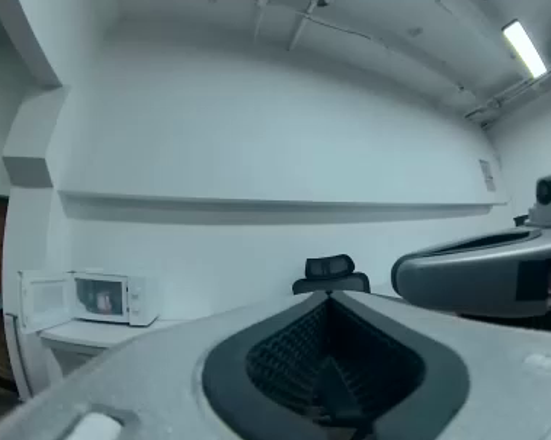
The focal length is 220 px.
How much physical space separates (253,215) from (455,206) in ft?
8.353

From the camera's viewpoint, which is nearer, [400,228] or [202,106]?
[202,106]

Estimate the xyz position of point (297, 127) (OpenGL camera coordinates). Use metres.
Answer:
(0.160, 0.774, -1.719)

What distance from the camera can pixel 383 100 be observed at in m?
2.069

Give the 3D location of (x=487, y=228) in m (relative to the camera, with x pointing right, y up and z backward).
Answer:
(3.245, -0.276, -2.430)

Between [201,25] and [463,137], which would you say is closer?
[201,25]

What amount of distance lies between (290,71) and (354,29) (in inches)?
31.46

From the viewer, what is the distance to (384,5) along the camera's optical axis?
138.6 cm

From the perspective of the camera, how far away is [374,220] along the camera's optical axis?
6.331ft

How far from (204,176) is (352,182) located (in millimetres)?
1164

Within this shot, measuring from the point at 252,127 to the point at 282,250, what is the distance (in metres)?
0.976

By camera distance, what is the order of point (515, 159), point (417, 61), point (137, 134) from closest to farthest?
point (137, 134) → point (417, 61) → point (515, 159)

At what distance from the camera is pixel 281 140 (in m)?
1.661

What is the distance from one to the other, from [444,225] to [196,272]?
2.641 m

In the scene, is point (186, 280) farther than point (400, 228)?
No

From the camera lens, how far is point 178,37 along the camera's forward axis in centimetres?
158.5

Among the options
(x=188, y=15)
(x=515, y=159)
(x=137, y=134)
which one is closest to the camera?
(x=137, y=134)

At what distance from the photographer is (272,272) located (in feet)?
5.400

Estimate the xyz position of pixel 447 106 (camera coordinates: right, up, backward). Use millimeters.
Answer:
(2699, 1794, -2492)

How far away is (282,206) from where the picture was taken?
1742 millimetres

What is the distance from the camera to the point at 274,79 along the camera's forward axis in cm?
175.0

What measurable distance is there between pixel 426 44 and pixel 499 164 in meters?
2.862

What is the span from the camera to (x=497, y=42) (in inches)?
51.57
